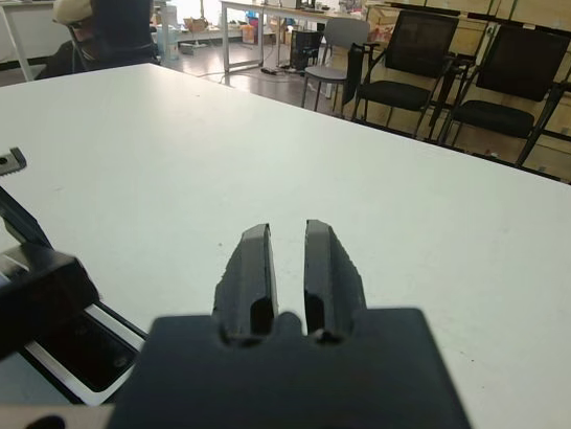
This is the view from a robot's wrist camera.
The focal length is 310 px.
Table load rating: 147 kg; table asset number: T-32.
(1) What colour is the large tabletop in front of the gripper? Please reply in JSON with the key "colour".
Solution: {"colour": "white"}
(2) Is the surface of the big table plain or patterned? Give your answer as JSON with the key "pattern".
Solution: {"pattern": "plain"}
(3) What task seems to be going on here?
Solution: None clear; gripper idle over table
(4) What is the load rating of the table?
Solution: 147 kg
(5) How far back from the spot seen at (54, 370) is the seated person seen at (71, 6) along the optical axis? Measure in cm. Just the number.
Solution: 174.6
